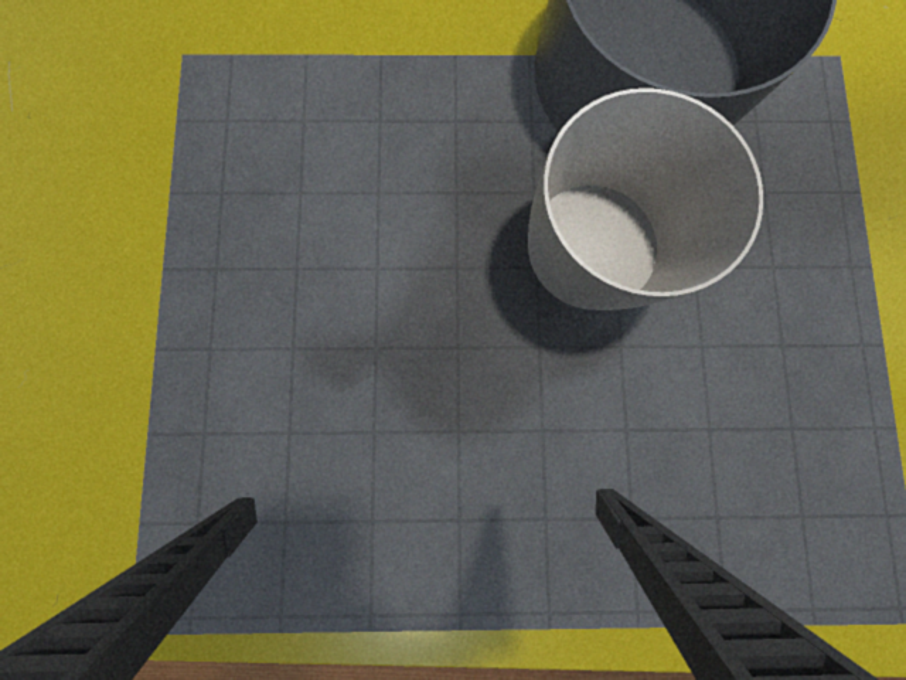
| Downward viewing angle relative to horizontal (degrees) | 83° |
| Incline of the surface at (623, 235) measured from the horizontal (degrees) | 0° |
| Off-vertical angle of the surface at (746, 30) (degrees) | 2° |
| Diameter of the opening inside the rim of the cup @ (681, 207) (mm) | 85 mm |
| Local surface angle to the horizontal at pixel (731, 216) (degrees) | 87° |
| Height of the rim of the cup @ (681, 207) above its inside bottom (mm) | 59 mm |
